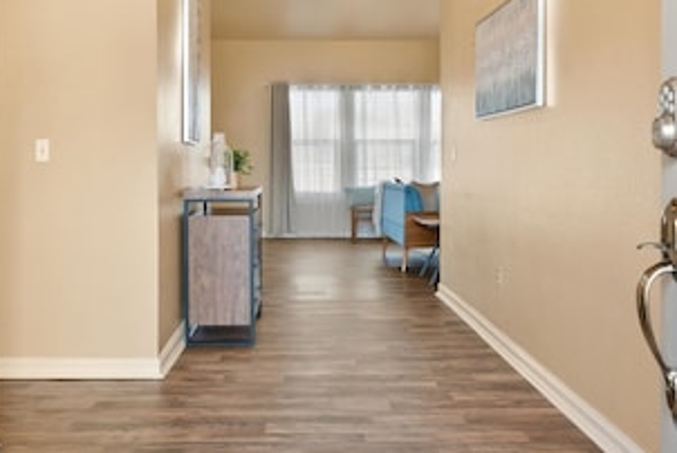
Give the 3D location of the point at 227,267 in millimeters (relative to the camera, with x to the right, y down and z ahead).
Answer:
(-621, 226, 3957)

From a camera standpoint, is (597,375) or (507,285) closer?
(597,375)

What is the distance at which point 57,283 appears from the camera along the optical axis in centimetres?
345

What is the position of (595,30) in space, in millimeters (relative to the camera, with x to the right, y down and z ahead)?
(919, -711, 2610)

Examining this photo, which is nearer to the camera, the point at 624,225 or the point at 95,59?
the point at 624,225

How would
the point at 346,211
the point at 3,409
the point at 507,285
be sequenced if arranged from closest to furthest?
1. the point at 3,409
2. the point at 507,285
3. the point at 346,211

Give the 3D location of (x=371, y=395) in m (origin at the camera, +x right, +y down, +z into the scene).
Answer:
(0.14, 0.74, 3.24)

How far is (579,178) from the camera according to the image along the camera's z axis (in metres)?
2.79

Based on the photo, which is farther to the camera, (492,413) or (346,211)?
(346,211)

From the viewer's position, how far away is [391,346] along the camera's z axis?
13.5ft

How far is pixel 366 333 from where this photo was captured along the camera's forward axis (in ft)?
14.5

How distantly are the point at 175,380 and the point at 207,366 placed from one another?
0.25 metres

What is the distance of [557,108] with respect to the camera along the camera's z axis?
9.88 feet

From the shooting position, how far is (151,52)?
338cm

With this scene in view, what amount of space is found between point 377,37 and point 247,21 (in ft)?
5.93

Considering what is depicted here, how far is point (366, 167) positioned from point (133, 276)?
6.85 metres

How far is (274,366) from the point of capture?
3.67 meters

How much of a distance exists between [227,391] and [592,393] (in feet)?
5.06

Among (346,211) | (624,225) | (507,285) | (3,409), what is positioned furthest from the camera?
(346,211)

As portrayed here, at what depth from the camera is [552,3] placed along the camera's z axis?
300 cm

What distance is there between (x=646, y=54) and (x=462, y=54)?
2542 mm

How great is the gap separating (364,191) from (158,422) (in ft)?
23.6

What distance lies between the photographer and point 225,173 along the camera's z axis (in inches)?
195
